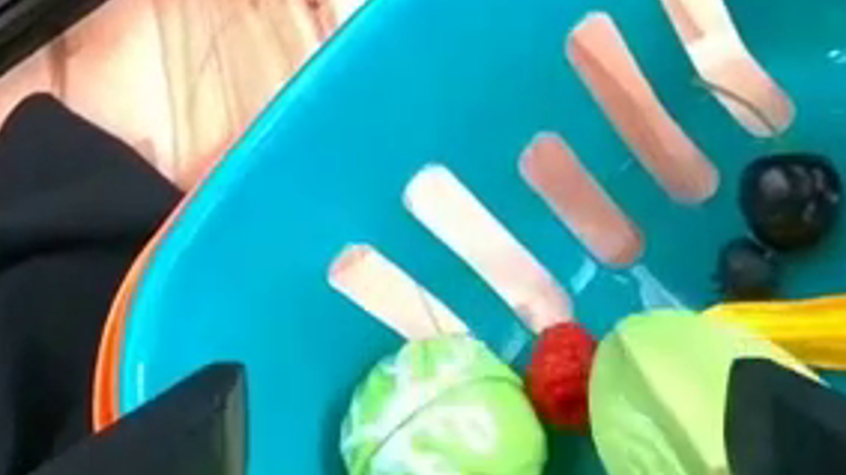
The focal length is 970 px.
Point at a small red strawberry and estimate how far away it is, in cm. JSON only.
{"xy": [563, 348], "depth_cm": 24.8}
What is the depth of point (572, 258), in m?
0.27
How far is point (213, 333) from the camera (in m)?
0.22
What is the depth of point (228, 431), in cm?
9.6
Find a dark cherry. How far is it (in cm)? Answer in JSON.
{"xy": [790, 183], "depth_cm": 23.2}
